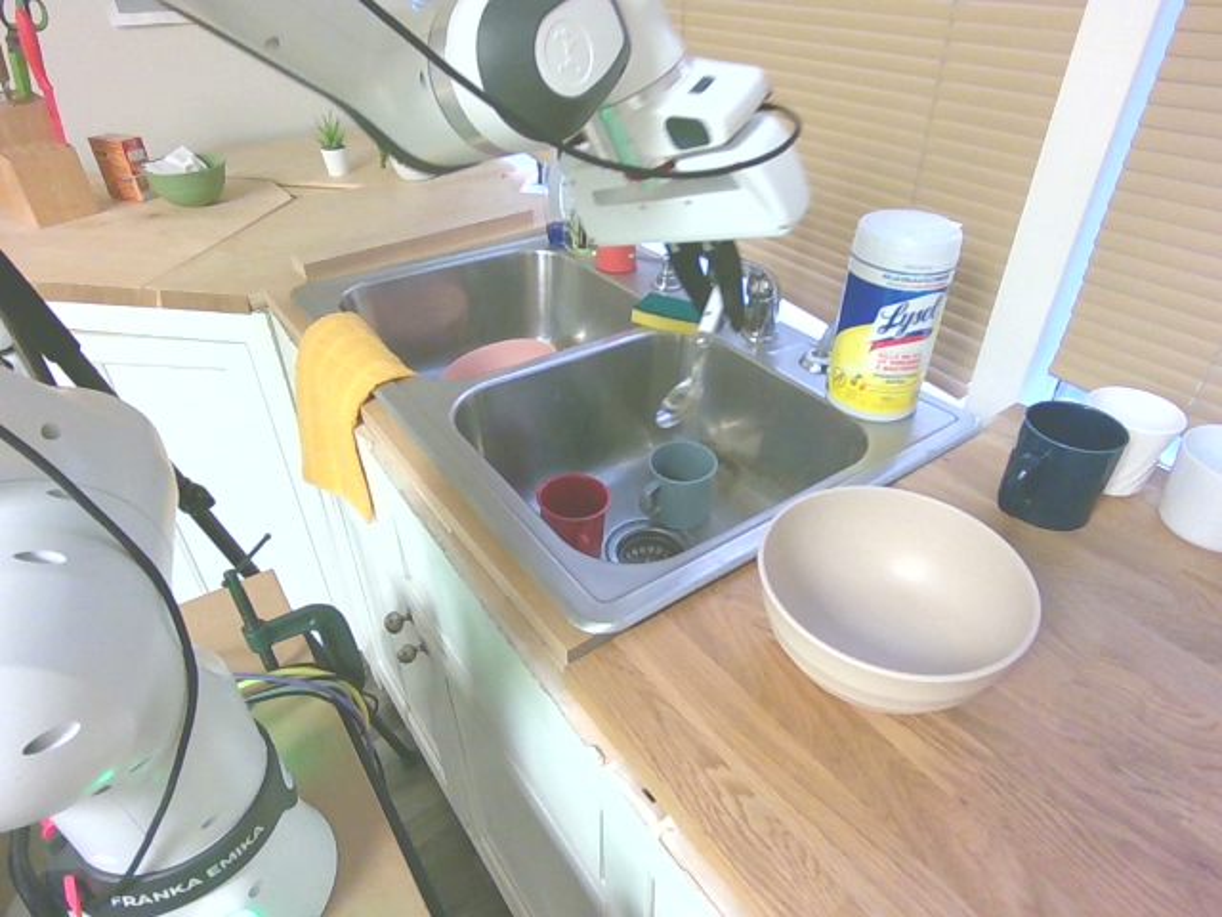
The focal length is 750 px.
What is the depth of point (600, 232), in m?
0.632
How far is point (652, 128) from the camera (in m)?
0.490
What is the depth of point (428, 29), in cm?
42.4
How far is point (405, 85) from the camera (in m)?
0.446
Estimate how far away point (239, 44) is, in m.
0.412
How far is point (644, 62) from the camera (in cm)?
47.2
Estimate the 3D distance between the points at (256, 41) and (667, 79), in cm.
24.0
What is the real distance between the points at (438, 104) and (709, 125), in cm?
16.4
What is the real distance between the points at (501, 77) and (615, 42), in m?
0.073
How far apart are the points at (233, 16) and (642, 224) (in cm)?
30.4
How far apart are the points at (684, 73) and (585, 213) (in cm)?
16.0
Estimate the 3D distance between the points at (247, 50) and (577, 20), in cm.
18.4
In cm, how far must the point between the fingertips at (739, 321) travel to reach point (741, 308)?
2.2
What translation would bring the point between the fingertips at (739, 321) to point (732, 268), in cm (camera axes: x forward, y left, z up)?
-4.9, 1.4, 3.3
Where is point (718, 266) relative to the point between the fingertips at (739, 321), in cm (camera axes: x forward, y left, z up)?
-5.4, 2.6, 3.4
